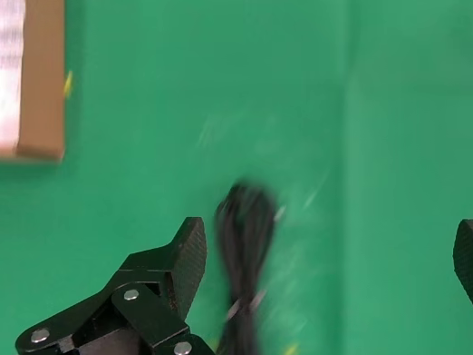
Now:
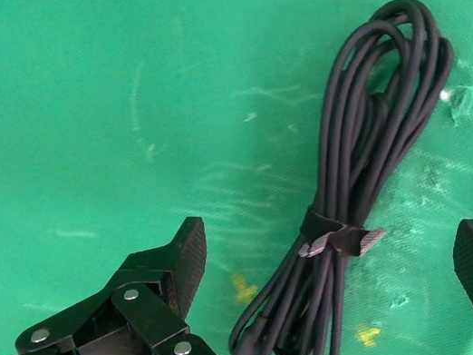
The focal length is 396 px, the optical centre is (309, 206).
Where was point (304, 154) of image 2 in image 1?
[208, 287]
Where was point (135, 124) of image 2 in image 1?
hidden
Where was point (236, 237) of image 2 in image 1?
hidden
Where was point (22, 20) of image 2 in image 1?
[53, 265]
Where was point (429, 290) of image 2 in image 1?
[299, 338]
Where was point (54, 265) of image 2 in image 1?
out of view
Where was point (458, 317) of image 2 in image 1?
[321, 349]
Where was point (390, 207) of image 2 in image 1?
[261, 300]
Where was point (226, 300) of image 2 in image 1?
out of view
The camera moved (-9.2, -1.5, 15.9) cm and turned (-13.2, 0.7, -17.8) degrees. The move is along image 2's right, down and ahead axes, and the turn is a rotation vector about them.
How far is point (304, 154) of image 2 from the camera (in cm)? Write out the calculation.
Match in image 1: (208, 287)
Lens distortion: small
With the camera's turn undone = (208, 287) rotated by (13.2, -0.7, 17.8) degrees = (198, 161)
Shift in x = 198 − 304 = -106 px
Pixels from centre = 198 − 309 = -111 px
Depth = (focal length × move right − pixels from centre × move ahead) ÷ shift = (396 × (-9.2) − (-111) × 15.9) ÷ (-106) = (-3643.2 − (-1764.9)) ÷ (-106) = -1878.3 ÷ (-106) = 17.7 cm
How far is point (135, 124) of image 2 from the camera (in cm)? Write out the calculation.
Match in image 1: hidden, so can't triangulate
Estimated depth ≈ 17.8 cm
